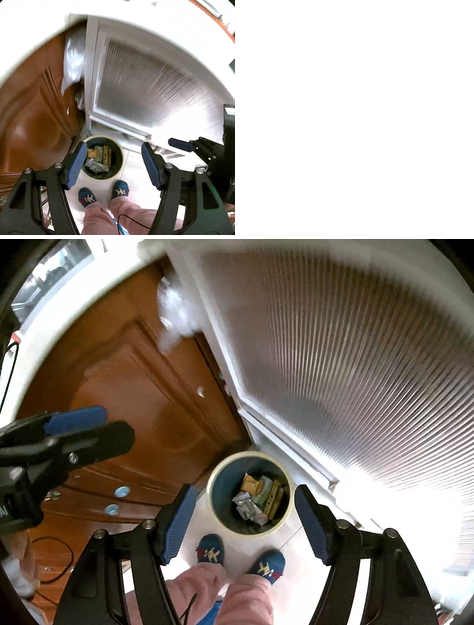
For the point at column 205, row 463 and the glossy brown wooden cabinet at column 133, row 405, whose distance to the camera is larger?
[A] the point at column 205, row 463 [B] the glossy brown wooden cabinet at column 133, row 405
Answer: A
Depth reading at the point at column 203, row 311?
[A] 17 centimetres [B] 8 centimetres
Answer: A
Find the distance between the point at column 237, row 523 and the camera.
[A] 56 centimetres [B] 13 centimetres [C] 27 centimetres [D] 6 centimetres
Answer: A
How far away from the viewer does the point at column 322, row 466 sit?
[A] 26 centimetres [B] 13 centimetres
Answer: A
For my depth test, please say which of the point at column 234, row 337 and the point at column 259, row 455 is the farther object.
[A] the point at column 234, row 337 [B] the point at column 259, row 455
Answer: B
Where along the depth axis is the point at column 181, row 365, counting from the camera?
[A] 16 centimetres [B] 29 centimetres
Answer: B
